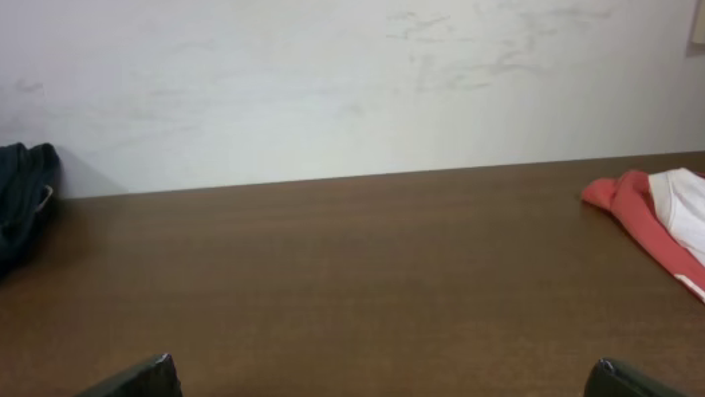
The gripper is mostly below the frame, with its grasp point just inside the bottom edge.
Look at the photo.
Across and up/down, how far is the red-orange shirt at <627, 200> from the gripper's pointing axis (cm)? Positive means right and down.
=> (25.1, 9.7)
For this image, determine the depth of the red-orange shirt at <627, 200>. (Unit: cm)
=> 44.6
